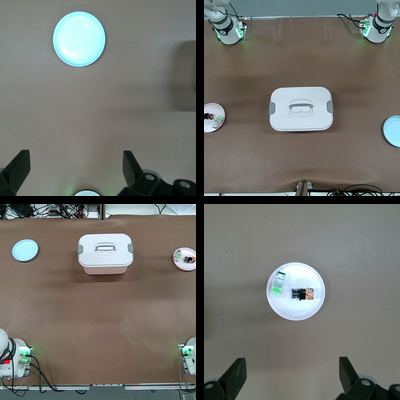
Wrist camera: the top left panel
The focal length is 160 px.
The span of the light blue plate near <79, 38> from edge to edge is 19 centimeters.
